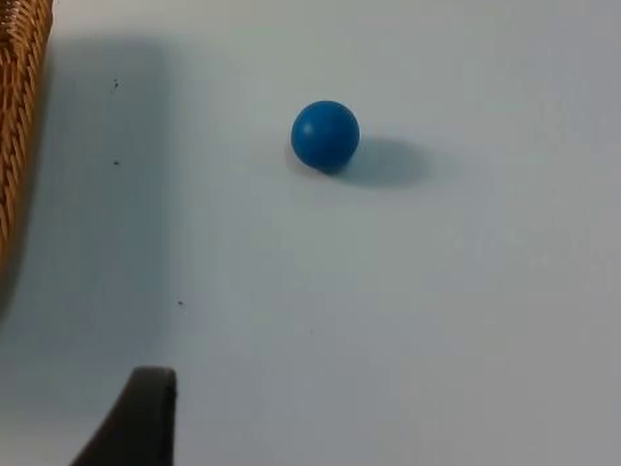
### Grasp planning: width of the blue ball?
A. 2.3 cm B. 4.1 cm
B. 4.1 cm

